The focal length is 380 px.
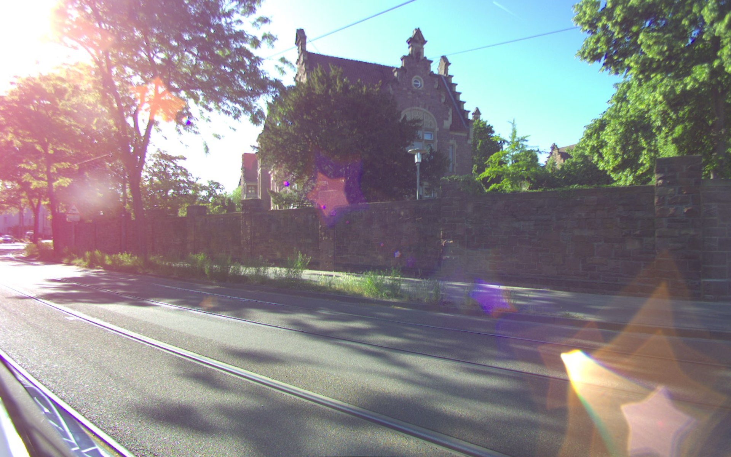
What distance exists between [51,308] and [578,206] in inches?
461

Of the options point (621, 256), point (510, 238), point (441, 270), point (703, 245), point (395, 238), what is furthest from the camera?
point (395, 238)

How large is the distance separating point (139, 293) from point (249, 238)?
629 centimetres

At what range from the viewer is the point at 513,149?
1742 inches

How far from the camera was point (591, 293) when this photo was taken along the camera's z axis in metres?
8.35

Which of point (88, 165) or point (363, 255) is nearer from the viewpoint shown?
point (363, 255)

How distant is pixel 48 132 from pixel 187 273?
1460 cm

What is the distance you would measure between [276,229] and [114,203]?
190ft

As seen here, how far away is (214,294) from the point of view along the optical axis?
1014cm

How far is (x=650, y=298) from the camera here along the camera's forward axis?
7.63 m

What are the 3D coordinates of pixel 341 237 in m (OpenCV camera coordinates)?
(-0.64, 0.34, 13.12)

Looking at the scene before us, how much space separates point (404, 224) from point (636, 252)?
18.6 ft

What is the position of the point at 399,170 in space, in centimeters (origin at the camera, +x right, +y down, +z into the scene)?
(191, -267, 1827)

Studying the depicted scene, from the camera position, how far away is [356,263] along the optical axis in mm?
12696

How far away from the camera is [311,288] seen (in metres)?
9.57

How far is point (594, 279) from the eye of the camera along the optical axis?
8426 mm

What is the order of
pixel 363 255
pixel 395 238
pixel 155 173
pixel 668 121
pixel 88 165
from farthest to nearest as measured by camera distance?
pixel 155 173, pixel 88 165, pixel 668 121, pixel 363 255, pixel 395 238

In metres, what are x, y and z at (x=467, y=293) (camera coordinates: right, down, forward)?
(2.46, 1.47, 8.66)

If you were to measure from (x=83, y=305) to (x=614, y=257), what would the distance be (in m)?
11.6

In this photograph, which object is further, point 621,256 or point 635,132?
point 635,132

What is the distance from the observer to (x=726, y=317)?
19.5 feet

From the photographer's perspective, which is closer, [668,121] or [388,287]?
[388,287]

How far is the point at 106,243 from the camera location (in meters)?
26.8
